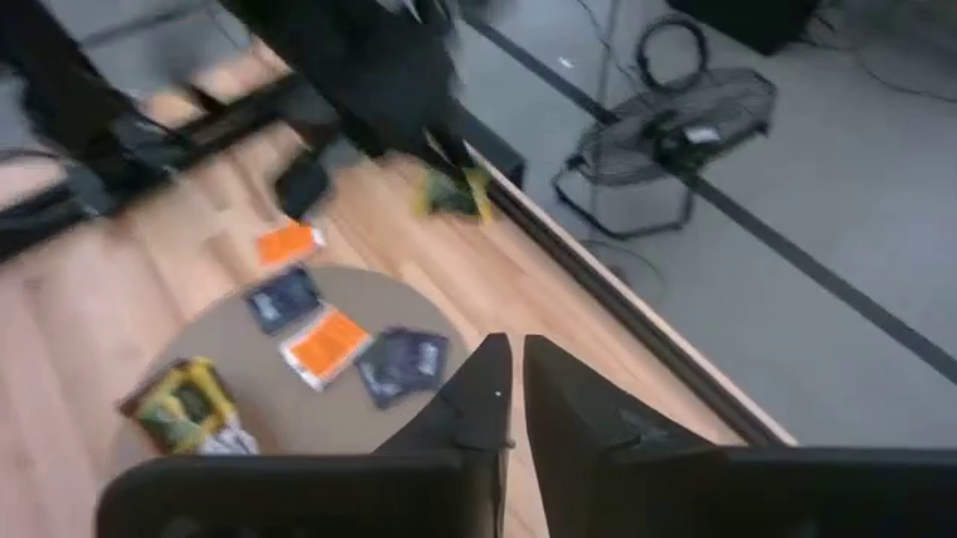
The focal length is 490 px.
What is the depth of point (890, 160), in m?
1.75
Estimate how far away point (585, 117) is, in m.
1.89
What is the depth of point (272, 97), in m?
0.73
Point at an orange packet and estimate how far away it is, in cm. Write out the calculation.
Location: (323, 348)
Edge pixels: (296, 371), (352, 321)
Size in the image = √((352 − 296)² + (371 − 321)²) = 75 px
Actual size ≈ 7.9 cm
Distance = focal length × actual size ÷ size in the image = 490 × 7.9 ÷ 75 = 51.6 cm
